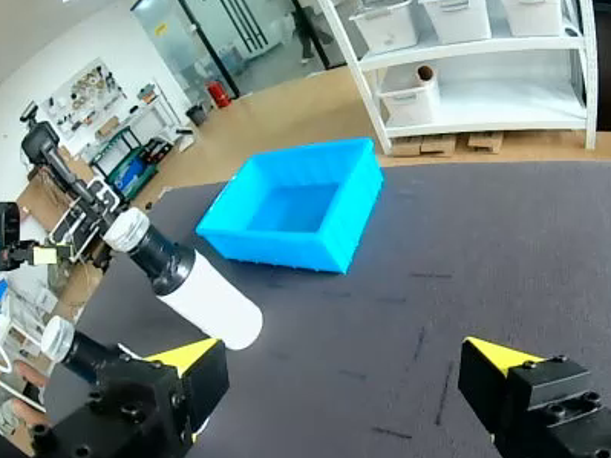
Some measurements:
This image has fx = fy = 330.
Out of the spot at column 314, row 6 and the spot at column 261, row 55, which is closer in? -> The spot at column 314, row 6.
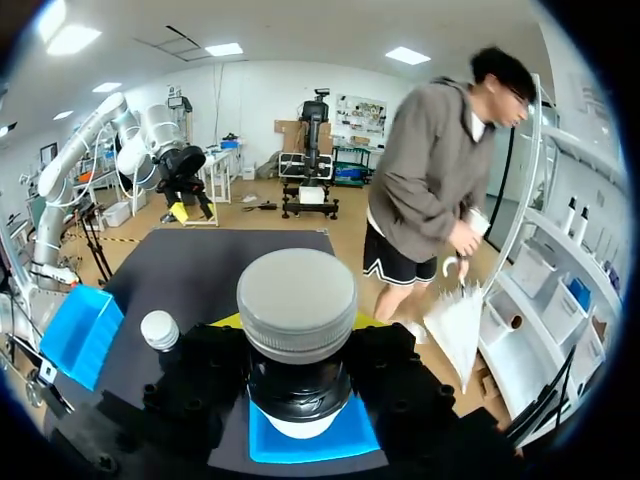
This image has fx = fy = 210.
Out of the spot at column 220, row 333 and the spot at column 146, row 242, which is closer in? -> The spot at column 220, row 333.
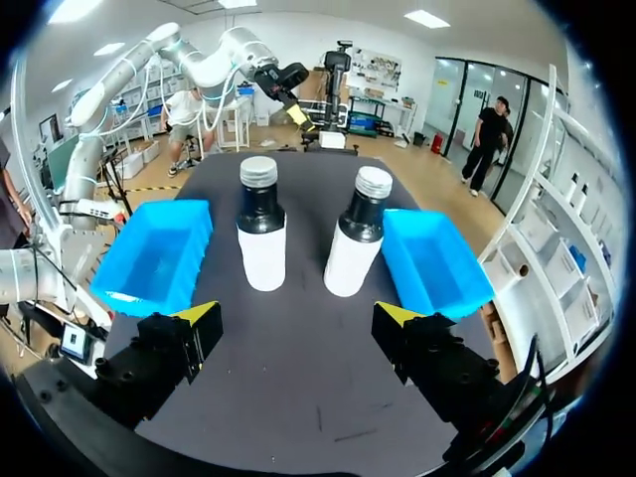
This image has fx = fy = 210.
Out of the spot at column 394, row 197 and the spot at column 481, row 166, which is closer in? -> The spot at column 394, row 197.
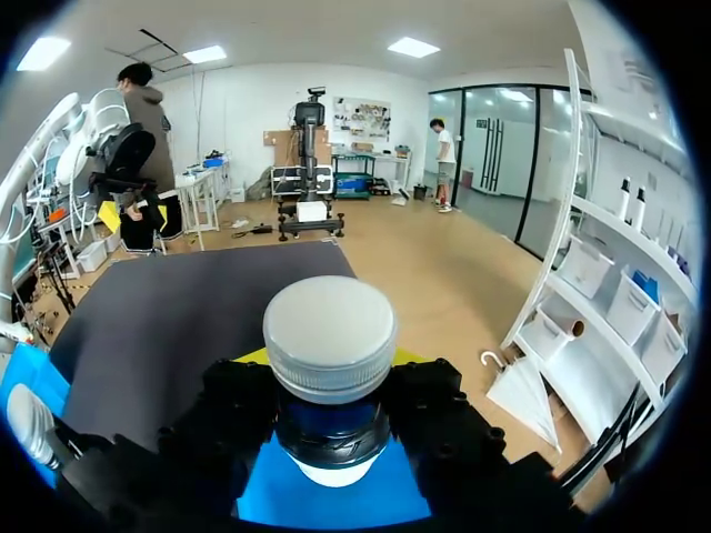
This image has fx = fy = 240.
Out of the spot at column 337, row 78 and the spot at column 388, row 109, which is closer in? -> The spot at column 337, row 78.
